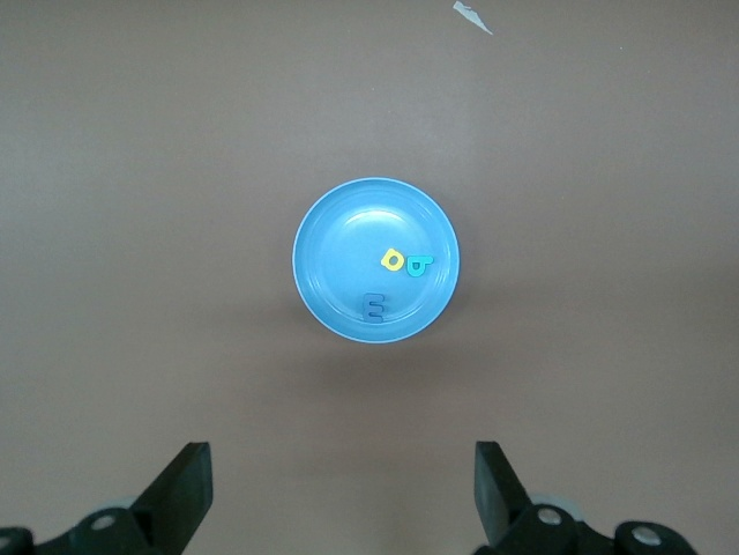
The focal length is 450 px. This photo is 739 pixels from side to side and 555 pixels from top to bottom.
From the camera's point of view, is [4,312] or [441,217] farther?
[4,312]

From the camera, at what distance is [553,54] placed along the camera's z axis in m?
0.511

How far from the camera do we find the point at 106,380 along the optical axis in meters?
0.591

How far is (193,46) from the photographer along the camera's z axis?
0.523 meters

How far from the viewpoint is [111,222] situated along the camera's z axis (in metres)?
0.558

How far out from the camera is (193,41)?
0.521m

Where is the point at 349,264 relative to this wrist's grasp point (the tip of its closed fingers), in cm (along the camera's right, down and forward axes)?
(-1.9, -8.5, 38.7)

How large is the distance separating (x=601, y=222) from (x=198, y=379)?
54.6 centimetres

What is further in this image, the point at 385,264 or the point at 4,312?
the point at 4,312

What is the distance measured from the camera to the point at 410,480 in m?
0.597

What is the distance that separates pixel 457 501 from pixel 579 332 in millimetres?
276

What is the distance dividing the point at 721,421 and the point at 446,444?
0.354 m

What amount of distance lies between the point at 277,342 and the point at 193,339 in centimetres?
11.0

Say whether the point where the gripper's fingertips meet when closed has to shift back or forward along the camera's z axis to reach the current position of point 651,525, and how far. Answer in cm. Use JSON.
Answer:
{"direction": "back", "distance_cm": 6.6}

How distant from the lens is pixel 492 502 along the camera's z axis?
127mm

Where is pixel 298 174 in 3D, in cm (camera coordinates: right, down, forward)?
(-9.0, -13.1, 54.1)

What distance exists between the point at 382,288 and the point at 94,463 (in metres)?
0.466

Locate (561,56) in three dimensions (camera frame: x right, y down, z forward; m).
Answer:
(0.217, -0.260, 0.511)

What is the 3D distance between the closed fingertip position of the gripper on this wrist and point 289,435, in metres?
0.462

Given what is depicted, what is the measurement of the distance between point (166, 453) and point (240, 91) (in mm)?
480

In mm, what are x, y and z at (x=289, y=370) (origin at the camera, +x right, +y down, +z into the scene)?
(-109, 114, 579)

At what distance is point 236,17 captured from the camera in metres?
0.516

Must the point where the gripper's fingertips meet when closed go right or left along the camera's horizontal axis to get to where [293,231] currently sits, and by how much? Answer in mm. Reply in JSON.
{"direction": "left", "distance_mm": 87}

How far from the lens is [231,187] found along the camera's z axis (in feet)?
1.791

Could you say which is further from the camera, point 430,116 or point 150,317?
point 150,317
